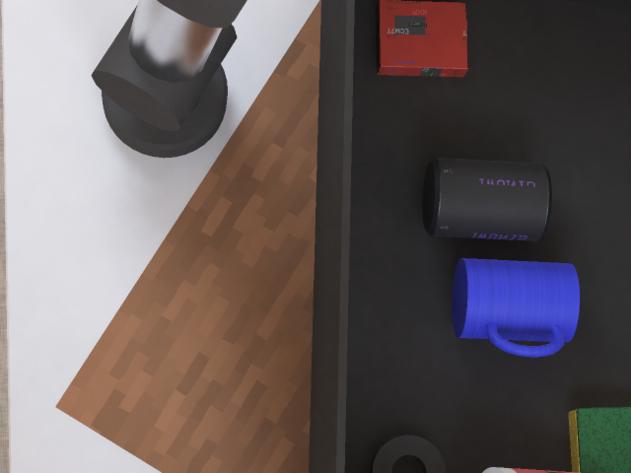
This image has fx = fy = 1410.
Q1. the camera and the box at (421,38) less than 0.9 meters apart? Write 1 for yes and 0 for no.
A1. 0

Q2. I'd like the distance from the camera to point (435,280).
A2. Around 1.35 meters.

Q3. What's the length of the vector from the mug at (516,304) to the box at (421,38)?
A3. It comes to 0.28 meters.

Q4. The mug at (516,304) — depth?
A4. 1.27 meters from the camera.

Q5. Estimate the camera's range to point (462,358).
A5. It's about 1.33 meters away.

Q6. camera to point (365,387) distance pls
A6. I'd estimate 1.32 meters.

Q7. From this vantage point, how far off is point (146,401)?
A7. I'd estimate 1.29 meters.

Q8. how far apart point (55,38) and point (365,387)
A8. Estimated: 0.45 meters.

